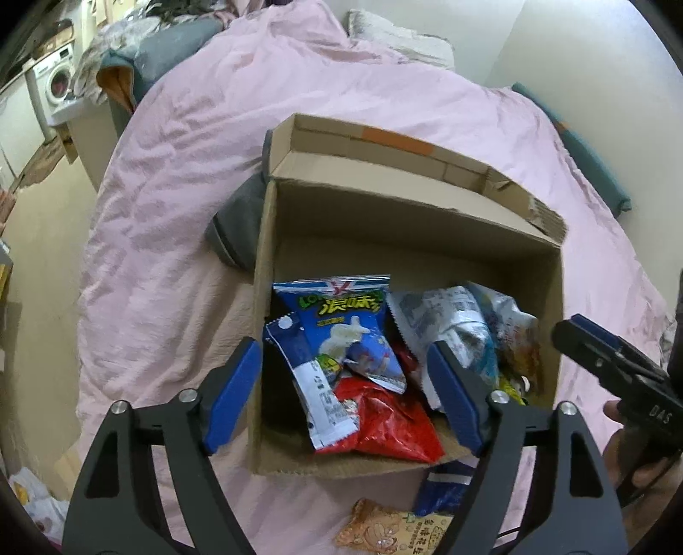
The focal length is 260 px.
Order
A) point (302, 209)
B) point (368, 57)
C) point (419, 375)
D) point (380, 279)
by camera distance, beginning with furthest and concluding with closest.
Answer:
point (368, 57), point (380, 279), point (419, 375), point (302, 209)

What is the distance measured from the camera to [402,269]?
0.26 m

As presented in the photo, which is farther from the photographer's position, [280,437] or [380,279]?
[380,279]

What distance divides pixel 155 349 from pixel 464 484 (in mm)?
327

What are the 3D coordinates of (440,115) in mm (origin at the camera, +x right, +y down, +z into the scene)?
(249, -407, 553)

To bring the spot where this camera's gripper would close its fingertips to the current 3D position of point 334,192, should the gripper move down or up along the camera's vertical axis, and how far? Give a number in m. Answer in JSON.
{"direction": "up", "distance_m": 0.085}

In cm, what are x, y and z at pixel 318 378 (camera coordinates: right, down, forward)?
(-1.5, 6.5, 15.3)

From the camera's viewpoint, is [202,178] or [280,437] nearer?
[280,437]

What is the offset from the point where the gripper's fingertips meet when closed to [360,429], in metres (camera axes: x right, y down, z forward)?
(0.012, 0.069, 0.024)

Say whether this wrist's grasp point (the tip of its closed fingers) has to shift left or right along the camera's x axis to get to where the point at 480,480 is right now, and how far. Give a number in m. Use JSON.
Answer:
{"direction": "right", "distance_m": 0.034}

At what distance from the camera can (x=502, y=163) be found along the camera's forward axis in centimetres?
51.2

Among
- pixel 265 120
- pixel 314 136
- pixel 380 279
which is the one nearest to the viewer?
pixel 380 279

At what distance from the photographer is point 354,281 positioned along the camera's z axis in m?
0.24

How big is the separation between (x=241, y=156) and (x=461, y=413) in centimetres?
37.5

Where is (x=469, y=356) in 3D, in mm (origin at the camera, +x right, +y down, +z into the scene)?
(102, 67, 188)

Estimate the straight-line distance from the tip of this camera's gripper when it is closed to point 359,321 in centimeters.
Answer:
5.6

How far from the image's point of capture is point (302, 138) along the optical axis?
0.28 meters

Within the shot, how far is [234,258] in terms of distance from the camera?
0.826 ft

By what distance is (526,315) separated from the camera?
0.580ft

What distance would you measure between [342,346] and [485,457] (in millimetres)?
127

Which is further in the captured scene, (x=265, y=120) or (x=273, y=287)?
(x=265, y=120)

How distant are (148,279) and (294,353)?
0.647ft

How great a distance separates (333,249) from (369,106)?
456 millimetres

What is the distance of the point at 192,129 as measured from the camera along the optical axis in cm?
29.0

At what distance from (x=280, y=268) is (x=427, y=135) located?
1.436ft

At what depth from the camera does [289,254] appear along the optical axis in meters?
0.24

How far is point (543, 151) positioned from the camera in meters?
0.66
